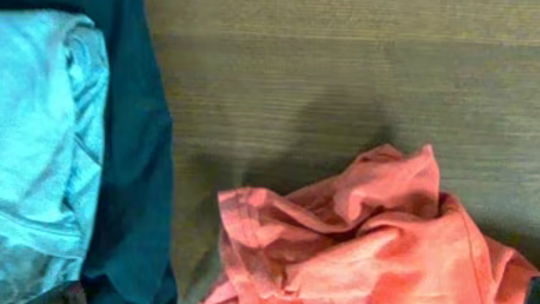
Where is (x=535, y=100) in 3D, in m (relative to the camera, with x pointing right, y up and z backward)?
(0.190, 0.037, -0.304)

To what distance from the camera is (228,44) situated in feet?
1.107

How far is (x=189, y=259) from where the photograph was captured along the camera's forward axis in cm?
34.3

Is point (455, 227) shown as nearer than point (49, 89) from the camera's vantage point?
Yes

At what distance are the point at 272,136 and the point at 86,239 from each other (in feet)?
0.466

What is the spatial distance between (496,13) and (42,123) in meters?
0.319

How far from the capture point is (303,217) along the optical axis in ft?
0.946

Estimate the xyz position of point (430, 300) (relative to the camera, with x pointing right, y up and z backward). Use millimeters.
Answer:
(99, -92, -271)

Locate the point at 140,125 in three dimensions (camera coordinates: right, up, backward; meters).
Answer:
(-0.086, 0.018, -0.307)

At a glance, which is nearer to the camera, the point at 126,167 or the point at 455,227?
the point at 455,227

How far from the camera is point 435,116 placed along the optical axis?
0.315m

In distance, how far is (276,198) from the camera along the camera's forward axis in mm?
297

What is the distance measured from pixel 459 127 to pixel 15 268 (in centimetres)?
31.7

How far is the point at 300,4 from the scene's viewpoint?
12.94 inches

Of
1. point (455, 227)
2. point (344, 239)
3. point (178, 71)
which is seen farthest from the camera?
point (178, 71)

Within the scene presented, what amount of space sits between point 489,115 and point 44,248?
1.023 ft

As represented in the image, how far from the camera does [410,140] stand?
0.318 metres

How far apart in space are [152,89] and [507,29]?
254 mm

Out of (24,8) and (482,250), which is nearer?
(482,250)

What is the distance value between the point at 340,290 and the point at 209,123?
0.501ft

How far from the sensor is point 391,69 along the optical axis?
0.319 m

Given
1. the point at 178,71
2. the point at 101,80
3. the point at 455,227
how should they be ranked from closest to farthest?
the point at 455,227
the point at 101,80
the point at 178,71

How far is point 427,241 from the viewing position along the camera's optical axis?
0.868 ft
